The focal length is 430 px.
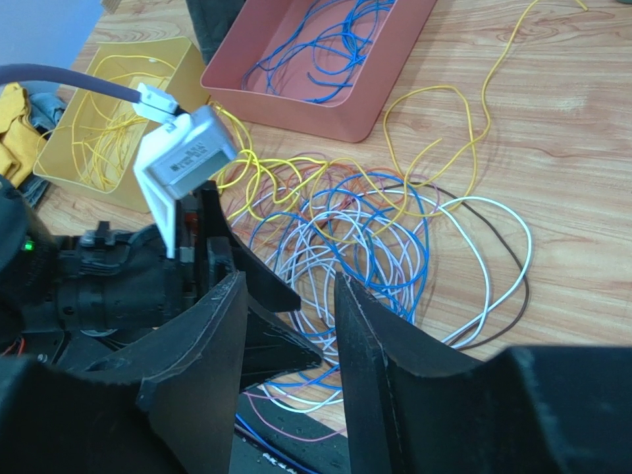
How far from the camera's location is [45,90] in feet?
2.33

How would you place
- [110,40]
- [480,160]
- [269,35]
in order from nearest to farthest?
[480,160]
[269,35]
[110,40]

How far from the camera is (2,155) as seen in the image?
21.65 inches

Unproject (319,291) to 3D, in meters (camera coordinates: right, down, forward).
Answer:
(0.003, 0.046, 0.358)

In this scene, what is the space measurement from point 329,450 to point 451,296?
14.4 cm

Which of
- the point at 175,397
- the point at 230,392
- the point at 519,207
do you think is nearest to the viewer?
the point at 175,397

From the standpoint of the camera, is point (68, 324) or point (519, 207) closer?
point (68, 324)

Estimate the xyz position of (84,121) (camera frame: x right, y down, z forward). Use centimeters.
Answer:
(-31.5, -15.7, 55.5)

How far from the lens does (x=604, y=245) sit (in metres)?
0.29

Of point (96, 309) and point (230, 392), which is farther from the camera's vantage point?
point (96, 309)

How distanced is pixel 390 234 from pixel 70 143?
1.479 feet

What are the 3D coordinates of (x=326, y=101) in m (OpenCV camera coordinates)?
(0.010, -0.139, 0.434)

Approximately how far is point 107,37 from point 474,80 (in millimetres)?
614

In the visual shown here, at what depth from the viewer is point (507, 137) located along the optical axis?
1.129 ft

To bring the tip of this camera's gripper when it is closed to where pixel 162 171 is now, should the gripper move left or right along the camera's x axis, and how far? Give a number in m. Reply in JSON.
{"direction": "left", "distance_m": 0.065}

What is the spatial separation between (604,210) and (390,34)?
21.8cm

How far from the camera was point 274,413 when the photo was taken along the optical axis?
1.108 feet

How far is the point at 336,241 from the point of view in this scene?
368mm

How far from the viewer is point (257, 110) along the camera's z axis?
0.42 metres

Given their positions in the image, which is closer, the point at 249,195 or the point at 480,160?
the point at 480,160

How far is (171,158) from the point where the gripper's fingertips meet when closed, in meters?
0.10

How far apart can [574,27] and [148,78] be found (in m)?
0.50

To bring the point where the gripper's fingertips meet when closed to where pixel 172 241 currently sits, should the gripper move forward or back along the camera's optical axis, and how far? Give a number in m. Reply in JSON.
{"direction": "forward", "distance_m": 0.066}

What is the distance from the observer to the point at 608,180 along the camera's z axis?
30.4 centimetres

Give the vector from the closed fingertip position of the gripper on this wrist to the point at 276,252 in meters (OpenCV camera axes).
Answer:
(-0.027, -0.002, 0.241)

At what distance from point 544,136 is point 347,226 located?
0.17 metres

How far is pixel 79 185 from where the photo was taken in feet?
1.54
